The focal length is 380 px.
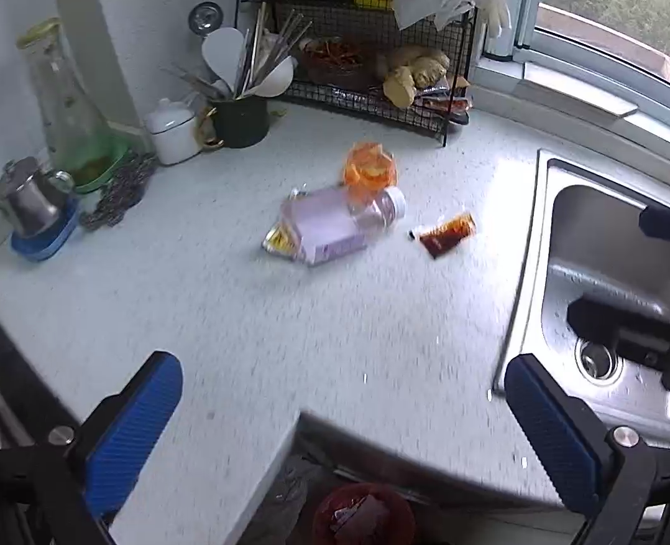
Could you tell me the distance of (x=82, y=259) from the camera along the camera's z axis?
1.384ft

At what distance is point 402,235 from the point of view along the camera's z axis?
0.429 meters

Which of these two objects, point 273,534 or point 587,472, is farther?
point 273,534

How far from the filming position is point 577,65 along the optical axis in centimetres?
50.0

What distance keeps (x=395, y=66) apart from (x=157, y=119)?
0.366 meters

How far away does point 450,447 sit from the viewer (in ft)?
0.965

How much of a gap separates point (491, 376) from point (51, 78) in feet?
2.097

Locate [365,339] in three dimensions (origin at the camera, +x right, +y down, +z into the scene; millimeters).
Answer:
(28, 63, 358)

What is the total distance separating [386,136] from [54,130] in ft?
1.642

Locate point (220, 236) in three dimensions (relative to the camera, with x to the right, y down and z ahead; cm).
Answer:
(-13.6, -4.2, 43.8)

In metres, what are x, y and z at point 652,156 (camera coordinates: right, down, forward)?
(0.543, -0.184, 0.461)

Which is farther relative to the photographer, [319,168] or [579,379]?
[319,168]

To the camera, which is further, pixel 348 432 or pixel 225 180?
pixel 225 180

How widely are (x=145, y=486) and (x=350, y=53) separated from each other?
65.0cm

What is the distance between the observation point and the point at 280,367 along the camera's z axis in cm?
34.4

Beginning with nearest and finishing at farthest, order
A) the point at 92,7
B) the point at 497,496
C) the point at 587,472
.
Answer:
the point at 587,472 → the point at 497,496 → the point at 92,7

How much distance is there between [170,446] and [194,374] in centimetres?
7.5

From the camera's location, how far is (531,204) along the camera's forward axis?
0.454 metres

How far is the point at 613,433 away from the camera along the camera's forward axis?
6.3 centimetres

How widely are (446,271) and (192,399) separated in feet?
0.944

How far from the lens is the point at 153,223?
1.491 feet

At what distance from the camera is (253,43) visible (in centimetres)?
48.9

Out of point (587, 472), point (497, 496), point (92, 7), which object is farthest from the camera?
point (92, 7)
